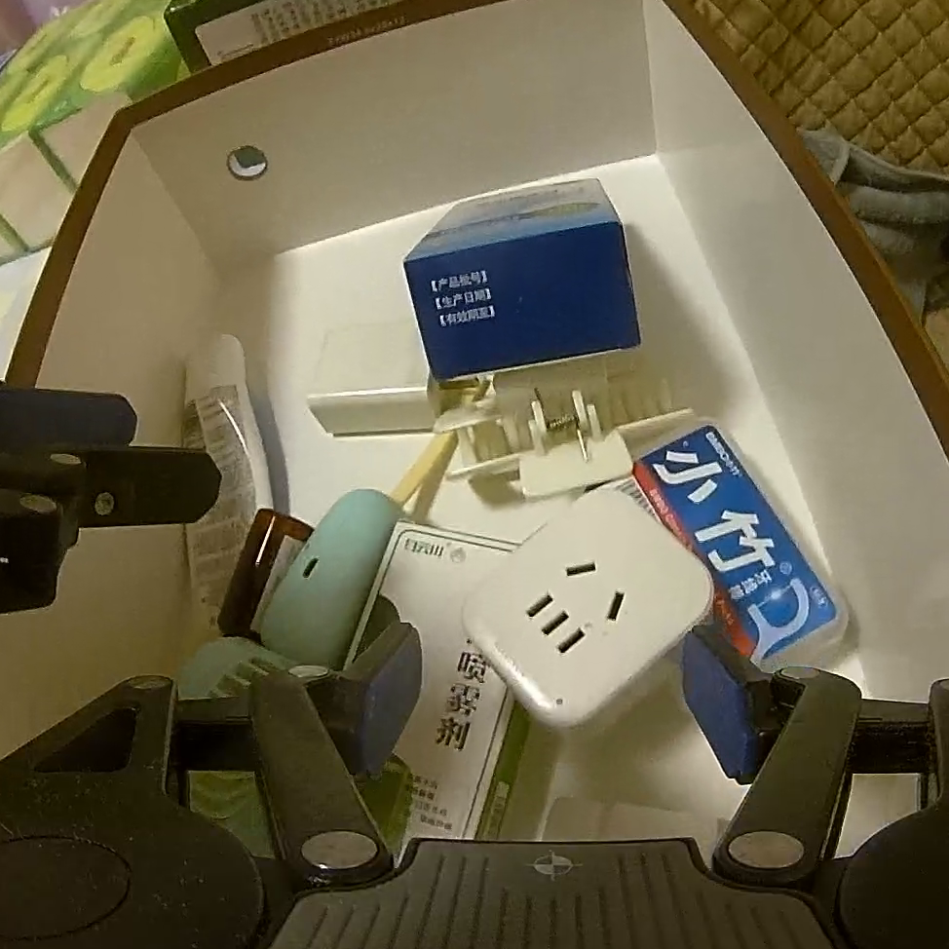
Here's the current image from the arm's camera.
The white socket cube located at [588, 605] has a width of 2.3 inches.
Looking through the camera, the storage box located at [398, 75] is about 11.1 inches away.
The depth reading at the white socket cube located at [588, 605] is 7.2 inches.
